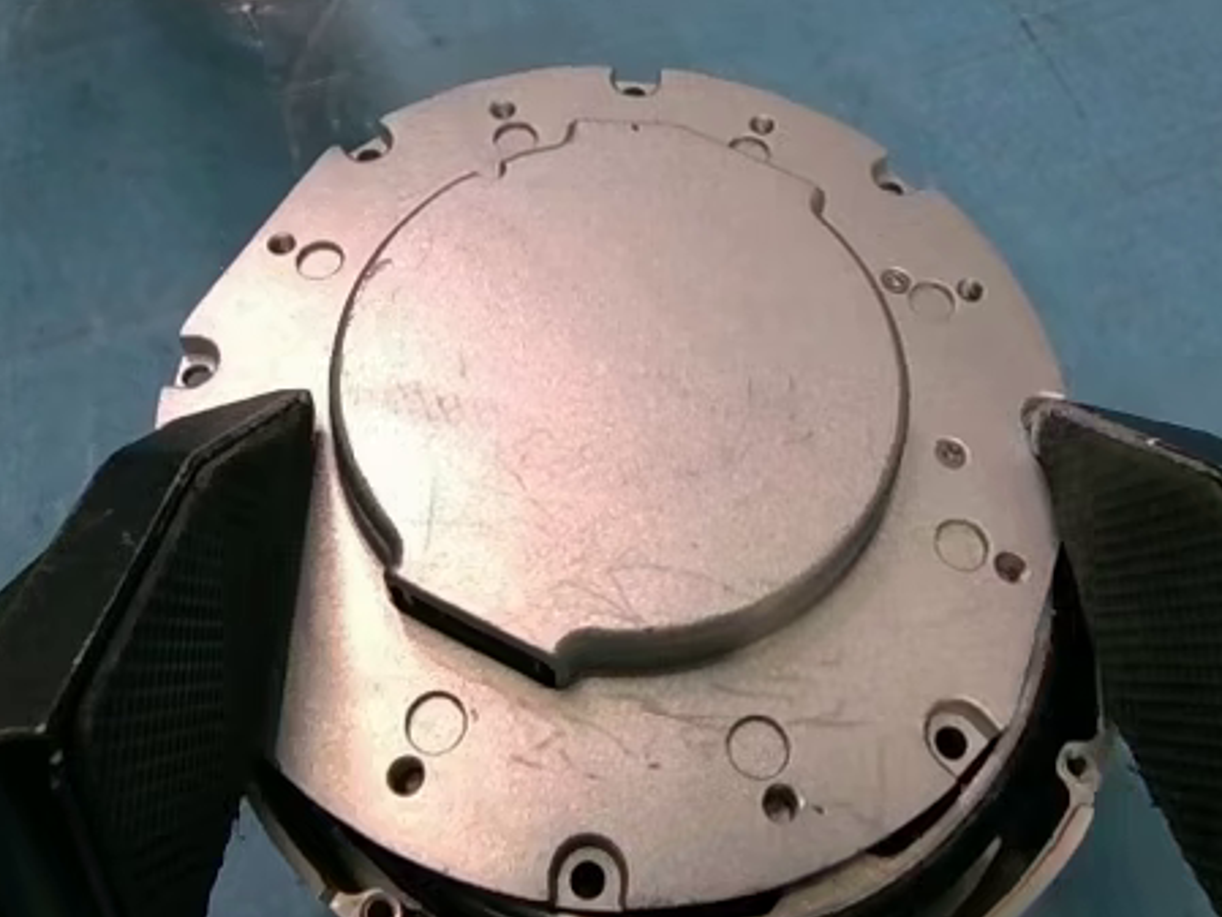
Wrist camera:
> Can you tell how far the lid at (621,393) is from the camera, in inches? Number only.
3.7
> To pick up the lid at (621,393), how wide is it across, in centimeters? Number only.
6.4
